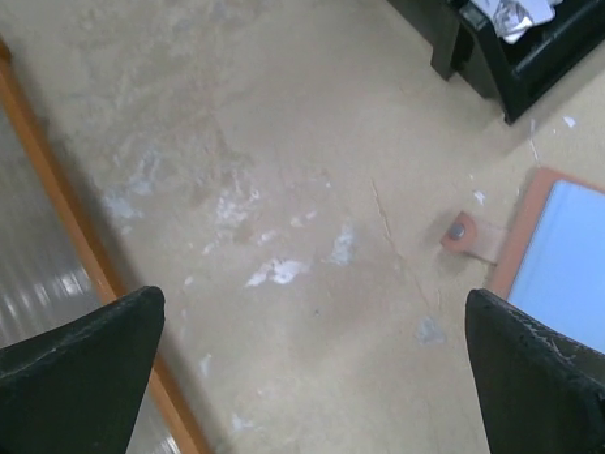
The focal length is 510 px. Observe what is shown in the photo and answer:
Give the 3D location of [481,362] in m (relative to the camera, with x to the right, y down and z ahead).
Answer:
(0.047, 0.035, 0.129)

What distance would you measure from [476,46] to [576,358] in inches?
8.18

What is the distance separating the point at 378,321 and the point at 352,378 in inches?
1.43

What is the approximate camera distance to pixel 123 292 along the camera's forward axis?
1.012 feet

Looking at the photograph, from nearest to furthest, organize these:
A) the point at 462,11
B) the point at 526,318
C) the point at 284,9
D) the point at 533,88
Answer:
the point at 526,318, the point at 462,11, the point at 533,88, the point at 284,9

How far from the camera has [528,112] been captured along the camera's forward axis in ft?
0.97

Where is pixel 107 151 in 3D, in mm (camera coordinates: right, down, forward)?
(-126, -49, 339)

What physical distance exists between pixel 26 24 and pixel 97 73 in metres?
0.07

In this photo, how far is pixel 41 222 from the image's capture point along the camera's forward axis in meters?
0.34

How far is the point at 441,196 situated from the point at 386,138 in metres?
0.05

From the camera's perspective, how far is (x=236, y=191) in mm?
321

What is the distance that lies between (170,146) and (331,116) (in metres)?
0.11

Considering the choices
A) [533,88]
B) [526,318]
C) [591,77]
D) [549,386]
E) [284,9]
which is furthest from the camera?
[284,9]

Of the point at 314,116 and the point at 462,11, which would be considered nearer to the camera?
the point at 462,11

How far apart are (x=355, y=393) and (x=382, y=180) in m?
0.13

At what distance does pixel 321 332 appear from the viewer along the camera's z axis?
30.1cm

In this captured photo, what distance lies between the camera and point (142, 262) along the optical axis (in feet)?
1.07

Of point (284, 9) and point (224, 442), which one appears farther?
point (284, 9)

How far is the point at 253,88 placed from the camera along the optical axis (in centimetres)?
32.8

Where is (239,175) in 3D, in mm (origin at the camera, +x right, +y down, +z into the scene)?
(-39, -32, 322)

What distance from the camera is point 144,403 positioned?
0.31m

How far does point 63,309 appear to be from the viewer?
12.97 inches

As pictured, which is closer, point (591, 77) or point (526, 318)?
point (526, 318)
